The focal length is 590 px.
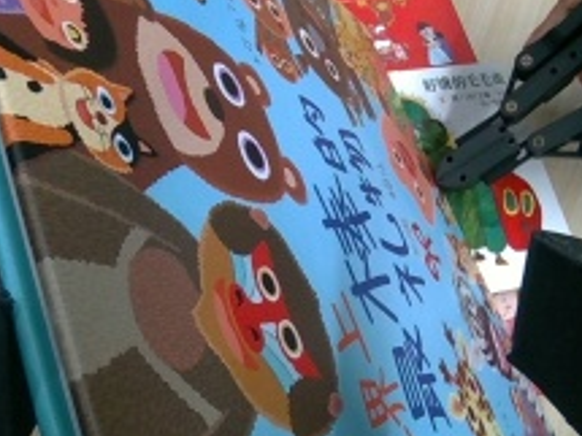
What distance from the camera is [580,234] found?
0.347 meters

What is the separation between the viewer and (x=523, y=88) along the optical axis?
284mm

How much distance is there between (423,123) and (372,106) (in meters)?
0.087

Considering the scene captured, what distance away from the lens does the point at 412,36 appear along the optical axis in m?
0.356

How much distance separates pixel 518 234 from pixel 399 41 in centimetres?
13.0

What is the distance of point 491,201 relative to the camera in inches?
12.47

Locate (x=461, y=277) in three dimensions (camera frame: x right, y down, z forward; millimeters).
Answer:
(70, 25, 252)

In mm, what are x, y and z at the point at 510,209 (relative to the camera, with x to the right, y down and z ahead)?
(114, -4, 319)

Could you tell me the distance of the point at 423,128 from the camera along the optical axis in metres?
0.321

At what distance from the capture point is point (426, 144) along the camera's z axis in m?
0.316

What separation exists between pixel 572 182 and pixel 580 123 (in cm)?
9.6

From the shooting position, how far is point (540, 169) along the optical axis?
0.335m

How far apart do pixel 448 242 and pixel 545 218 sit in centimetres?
9.7

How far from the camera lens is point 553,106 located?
1.222 ft

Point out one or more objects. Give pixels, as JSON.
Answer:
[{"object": "cover", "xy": [385, 239]}, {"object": "book", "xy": [236, 234]}]
